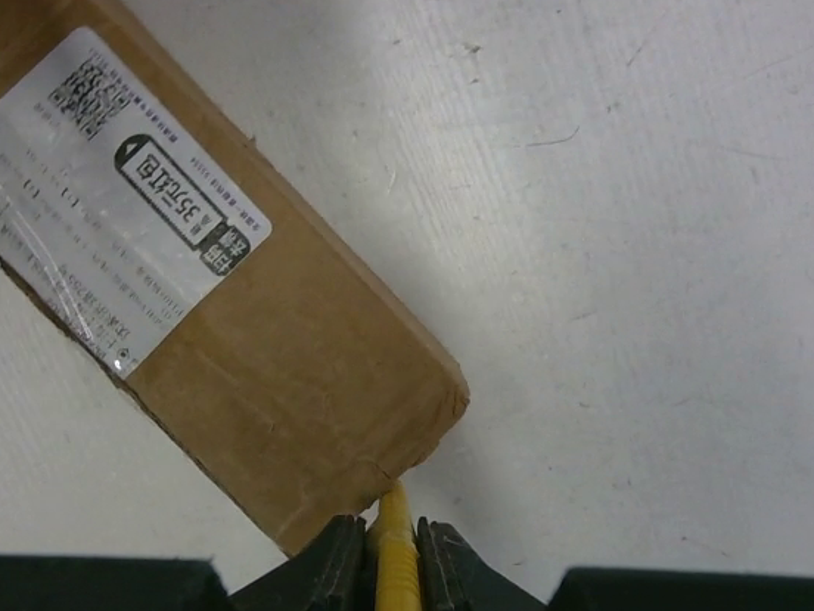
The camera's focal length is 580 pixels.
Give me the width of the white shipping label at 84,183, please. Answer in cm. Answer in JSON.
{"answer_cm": 7.3}
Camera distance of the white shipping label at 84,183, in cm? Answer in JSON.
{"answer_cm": 15.2}
